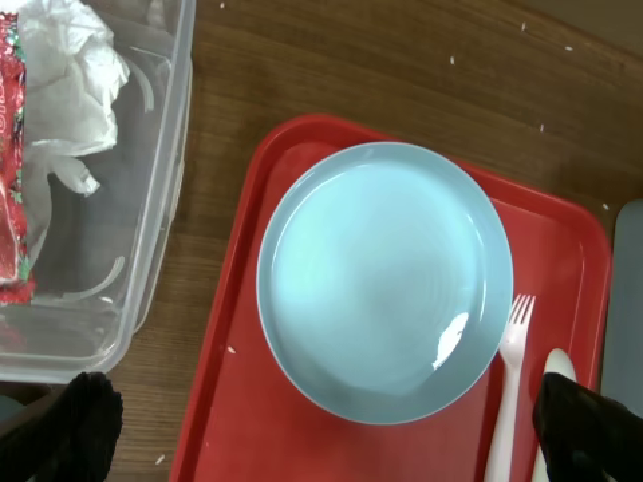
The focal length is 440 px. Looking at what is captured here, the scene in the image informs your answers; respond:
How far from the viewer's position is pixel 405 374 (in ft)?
0.99

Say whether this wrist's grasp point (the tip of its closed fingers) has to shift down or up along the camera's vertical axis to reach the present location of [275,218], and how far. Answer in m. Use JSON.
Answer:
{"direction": "up", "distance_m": 0.048}

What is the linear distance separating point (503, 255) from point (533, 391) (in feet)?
0.38

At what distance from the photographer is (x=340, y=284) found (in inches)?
11.55

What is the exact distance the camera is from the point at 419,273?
310 mm

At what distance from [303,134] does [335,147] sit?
2.6cm

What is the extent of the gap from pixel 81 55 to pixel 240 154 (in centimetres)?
10.2

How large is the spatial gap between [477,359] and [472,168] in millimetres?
138

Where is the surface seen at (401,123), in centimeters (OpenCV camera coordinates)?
(5.9, -8.6, 31.9)

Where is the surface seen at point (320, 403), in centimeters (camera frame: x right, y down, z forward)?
(0.0, 10.2, 27.2)

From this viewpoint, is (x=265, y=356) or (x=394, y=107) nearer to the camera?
(x=265, y=356)

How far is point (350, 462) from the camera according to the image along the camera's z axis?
29.2cm

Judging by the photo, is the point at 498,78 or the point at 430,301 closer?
the point at 430,301

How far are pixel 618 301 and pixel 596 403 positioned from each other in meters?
0.35

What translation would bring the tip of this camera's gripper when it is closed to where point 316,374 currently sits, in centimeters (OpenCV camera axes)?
(-0.3, 5.3, 18.7)

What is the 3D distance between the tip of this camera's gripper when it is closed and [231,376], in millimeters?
194

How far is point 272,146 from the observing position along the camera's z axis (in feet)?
0.91

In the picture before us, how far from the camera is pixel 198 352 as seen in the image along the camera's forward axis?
27.1cm

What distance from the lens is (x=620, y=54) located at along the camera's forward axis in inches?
15.01

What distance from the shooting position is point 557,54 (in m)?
0.36

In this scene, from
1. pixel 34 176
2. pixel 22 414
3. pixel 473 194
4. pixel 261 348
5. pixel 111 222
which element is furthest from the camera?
pixel 473 194

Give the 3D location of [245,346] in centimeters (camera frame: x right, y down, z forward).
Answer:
(-4.8, 6.7, 27.7)

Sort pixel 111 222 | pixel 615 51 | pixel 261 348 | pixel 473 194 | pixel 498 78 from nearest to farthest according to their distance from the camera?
pixel 111 222 < pixel 261 348 < pixel 473 194 < pixel 498 78 < pixel 615 51

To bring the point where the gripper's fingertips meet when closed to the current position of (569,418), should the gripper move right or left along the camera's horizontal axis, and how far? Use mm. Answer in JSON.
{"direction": "right", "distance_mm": 47}

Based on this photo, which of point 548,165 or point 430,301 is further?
point 548,165

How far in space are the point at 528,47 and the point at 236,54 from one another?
0.784ft

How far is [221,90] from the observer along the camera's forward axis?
284mm
